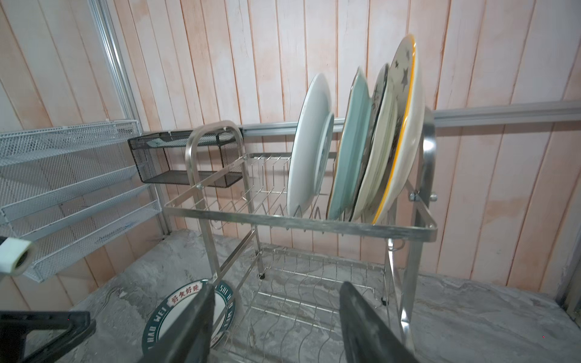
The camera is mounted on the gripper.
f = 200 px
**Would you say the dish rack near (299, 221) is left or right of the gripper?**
Right.

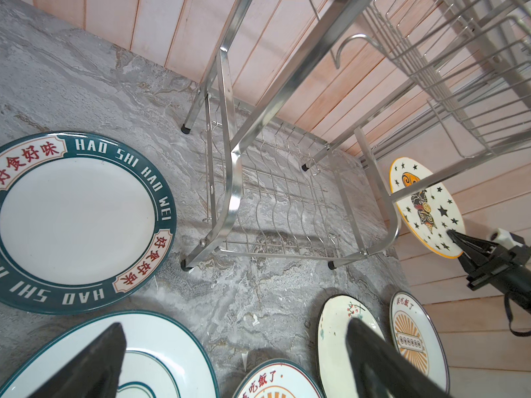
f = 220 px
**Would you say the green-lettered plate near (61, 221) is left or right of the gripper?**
Left.

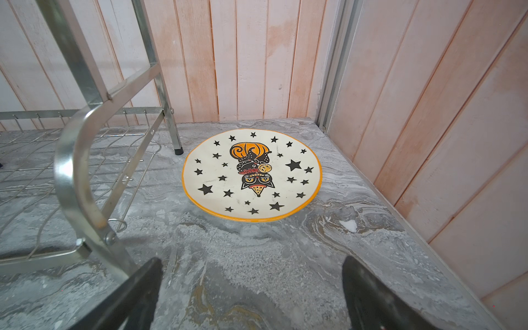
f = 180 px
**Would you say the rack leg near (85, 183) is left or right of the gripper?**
Left.

